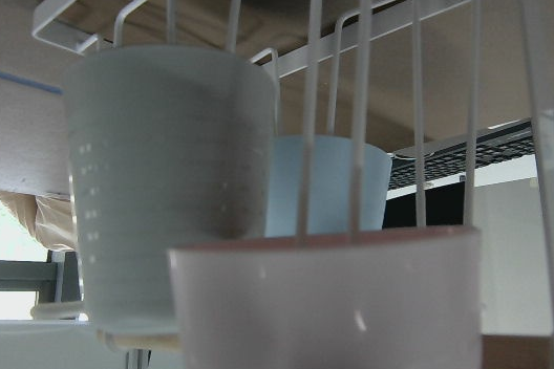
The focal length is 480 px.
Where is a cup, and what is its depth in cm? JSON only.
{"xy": [171, 121], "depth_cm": 13.9}
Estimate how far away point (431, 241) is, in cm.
9.5
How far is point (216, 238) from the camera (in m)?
0.143
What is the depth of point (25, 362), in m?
1.766
